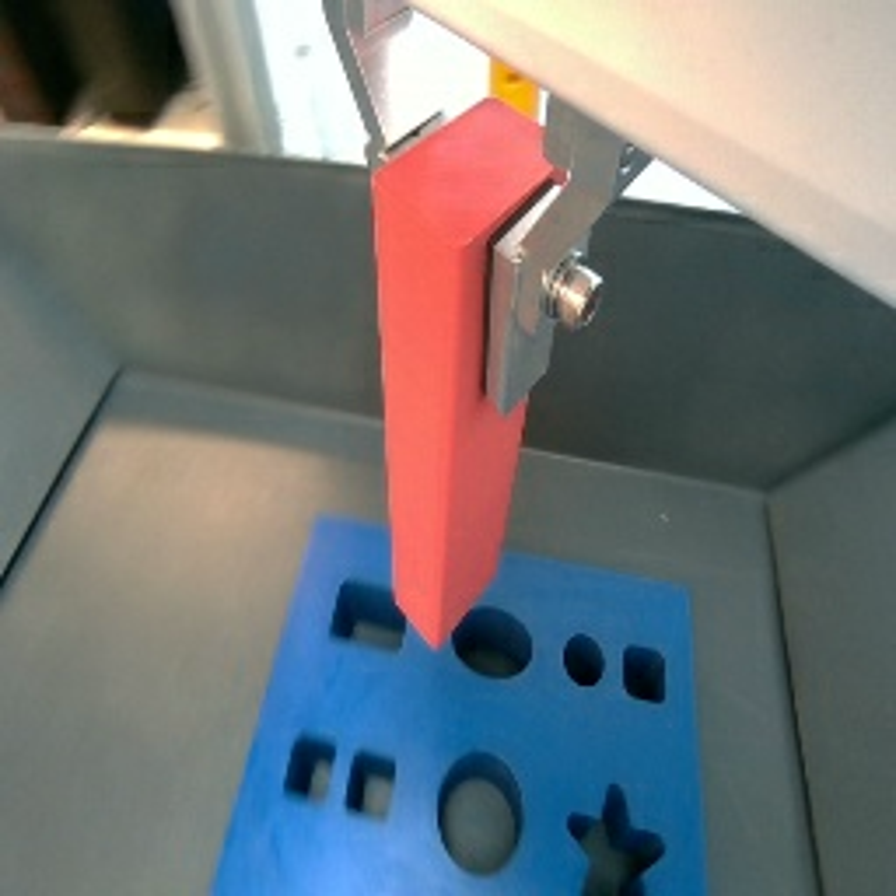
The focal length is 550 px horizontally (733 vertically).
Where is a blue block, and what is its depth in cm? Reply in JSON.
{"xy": [582, 722], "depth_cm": 28.4}
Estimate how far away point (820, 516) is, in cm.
35.6
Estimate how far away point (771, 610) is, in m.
0.360
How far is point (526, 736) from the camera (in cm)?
28.2
